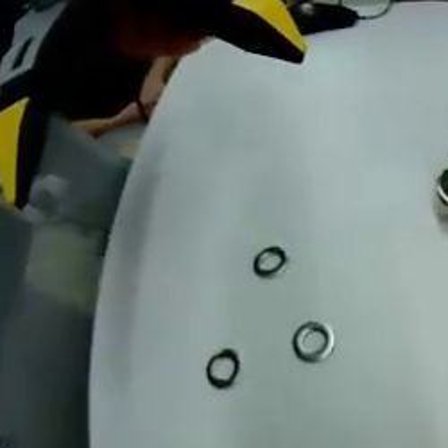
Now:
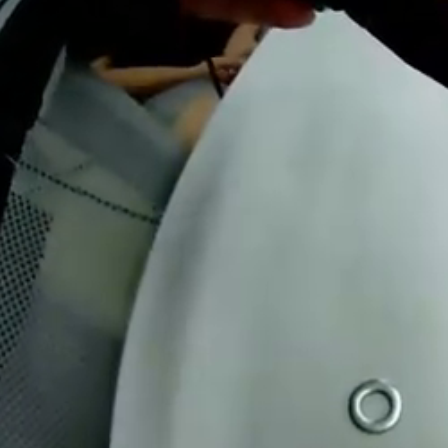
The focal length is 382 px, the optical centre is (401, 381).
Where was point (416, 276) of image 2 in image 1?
[293, 187]
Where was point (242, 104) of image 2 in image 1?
[165, 123]
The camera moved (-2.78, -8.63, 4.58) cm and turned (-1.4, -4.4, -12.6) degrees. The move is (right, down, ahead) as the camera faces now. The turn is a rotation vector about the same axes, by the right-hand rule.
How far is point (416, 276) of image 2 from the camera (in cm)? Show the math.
In image 1: (293, 187)
Lens distortion: too large to triangulate
Estimated depth ≈ 15.3 cm
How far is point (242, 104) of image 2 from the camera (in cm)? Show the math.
In image 1: (165, 123)
Lens distortion: too large to triangulate
Estimated depth ≈ 20.0 cm
